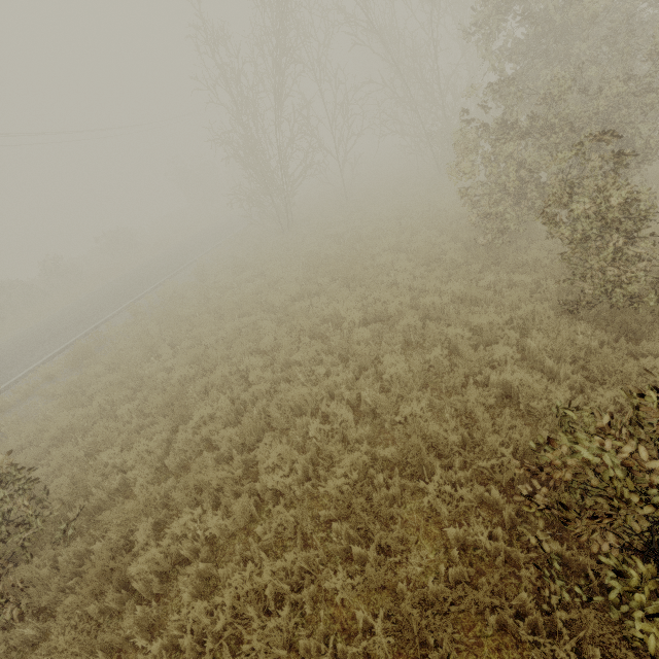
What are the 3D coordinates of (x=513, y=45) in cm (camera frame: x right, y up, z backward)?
(578, 893, -1037)

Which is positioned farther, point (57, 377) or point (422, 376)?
point (57, 377)

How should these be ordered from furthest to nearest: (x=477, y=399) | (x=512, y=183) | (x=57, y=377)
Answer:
(x=57, y=377)
(x=512, y=183)
(x=477, y=399)

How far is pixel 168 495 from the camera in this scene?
5.77 m

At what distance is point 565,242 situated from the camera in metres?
6.07

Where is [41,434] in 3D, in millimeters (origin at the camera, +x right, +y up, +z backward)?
(-7363, -2674, -8430)

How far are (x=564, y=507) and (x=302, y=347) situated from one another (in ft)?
20.2

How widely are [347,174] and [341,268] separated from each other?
2489 cm

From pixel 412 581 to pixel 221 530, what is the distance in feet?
9.13

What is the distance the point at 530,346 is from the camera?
5992 mm

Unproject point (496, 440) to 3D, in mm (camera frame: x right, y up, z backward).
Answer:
(2222, -1470, -4375)

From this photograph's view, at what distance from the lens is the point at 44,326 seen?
1741cm

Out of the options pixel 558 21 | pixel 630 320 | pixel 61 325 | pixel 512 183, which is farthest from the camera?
pixel 61 325

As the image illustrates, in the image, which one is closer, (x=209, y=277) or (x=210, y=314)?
(x=210, y=314)

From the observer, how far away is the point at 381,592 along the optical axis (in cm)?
380

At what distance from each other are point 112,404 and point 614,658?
10.0m

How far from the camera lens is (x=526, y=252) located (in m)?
8.87

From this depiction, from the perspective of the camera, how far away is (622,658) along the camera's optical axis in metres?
2.88

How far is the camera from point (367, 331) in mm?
7699

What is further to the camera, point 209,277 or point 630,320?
point 209,277

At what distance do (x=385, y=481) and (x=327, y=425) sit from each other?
4.46 feet

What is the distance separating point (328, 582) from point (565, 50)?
1426 centimetres

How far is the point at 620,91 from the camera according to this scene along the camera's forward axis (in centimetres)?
741
